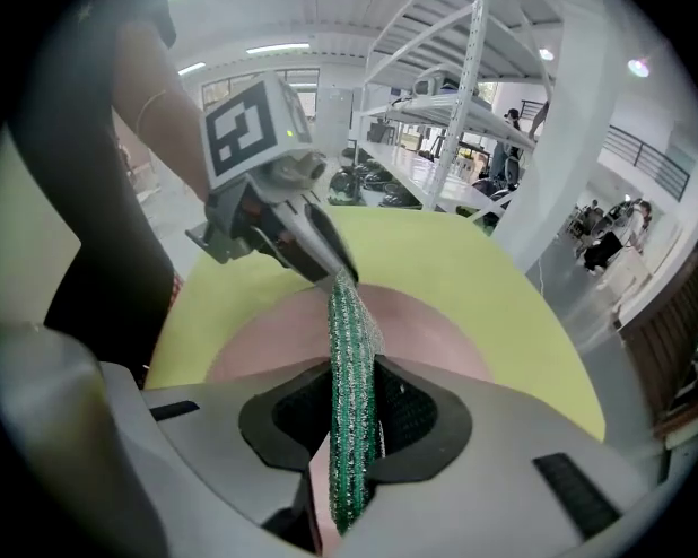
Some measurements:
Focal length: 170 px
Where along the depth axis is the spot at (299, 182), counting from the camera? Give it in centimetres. The depth is 12.8 cm.
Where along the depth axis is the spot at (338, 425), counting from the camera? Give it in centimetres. The depth is 6.8 cm.
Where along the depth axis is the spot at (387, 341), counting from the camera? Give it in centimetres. The depth is 17.0 cm.
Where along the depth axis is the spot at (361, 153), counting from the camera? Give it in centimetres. The depth is 208.3 cm.
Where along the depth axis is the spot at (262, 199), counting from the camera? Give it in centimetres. The depth is 10.5 cm.
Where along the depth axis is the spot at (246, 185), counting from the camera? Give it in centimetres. The depth is 9.7 cm.
